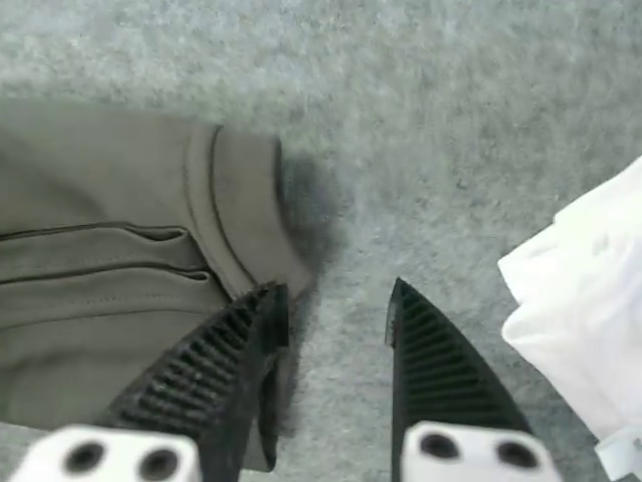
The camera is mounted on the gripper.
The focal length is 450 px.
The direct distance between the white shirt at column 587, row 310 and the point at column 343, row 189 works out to 90 mm.
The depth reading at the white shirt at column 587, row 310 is 150 mm.
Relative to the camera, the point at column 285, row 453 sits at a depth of 190 mm.
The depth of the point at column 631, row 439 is 156 mm.
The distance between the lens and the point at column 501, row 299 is 168 mm.
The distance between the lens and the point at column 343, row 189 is 161 mm.
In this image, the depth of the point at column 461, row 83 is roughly 150 mm.
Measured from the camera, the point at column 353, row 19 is 148 mm away.
